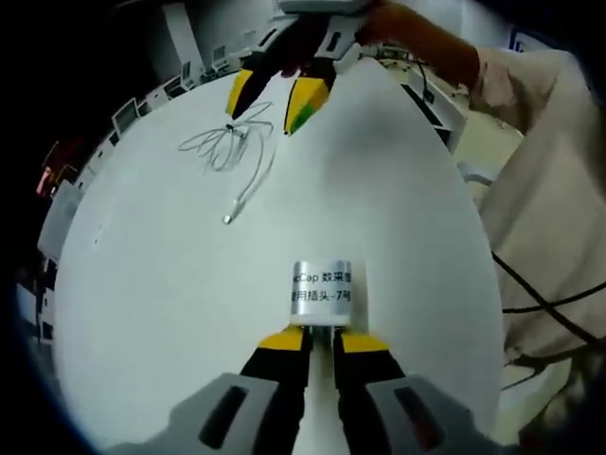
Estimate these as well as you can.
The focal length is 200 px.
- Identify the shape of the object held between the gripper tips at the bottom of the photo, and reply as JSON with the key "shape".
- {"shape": "cylinder"}
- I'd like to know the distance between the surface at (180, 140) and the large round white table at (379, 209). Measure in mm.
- 389 millimetres.
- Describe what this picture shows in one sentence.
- A gripper with yellow-tipped jaws is at a labelled silver-and-white object on a white table, while a person holds a second yellow-tipped gripper near a loosely coiled cable.
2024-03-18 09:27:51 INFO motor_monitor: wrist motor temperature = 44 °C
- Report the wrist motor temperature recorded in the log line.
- The wrist motor temperature recorded is 44 °C.
